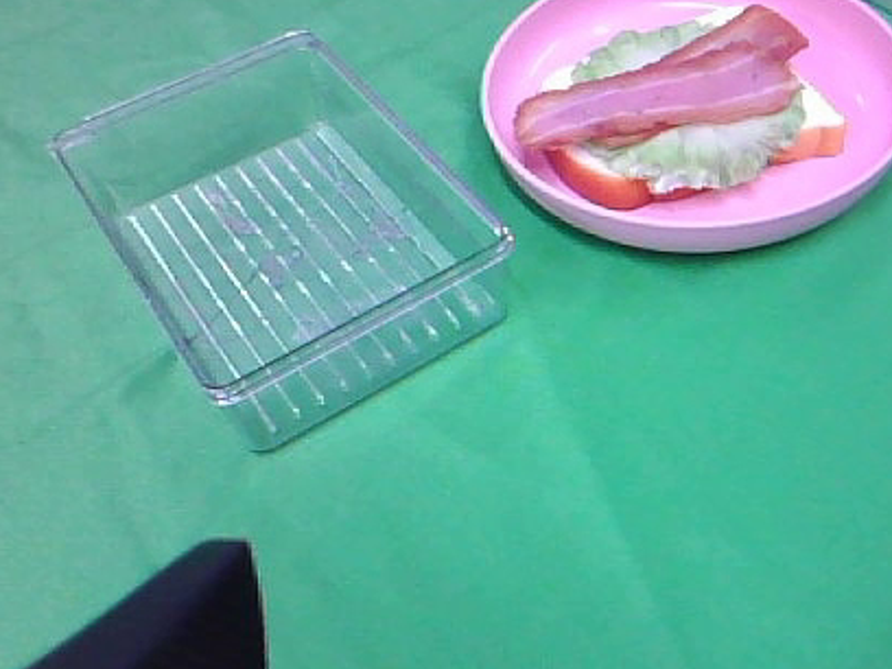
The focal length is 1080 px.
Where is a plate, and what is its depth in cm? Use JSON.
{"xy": [860, 62], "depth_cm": 55.0}
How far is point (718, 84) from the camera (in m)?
0.516
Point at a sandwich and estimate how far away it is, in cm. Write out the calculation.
Pixel: (681, 110)
Opposite edges: (522, 145), (801, 80)
Size in the image = sqrt((801 - 522)**2 + (145 - 80)**2) = 286 px
True size ~ 13.7 cm
Depth = focal length * true size / size in the image = 1080 * 13.7 / 286 = 51.7 cm
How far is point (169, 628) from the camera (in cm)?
9.5
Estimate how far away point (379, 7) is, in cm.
63.2
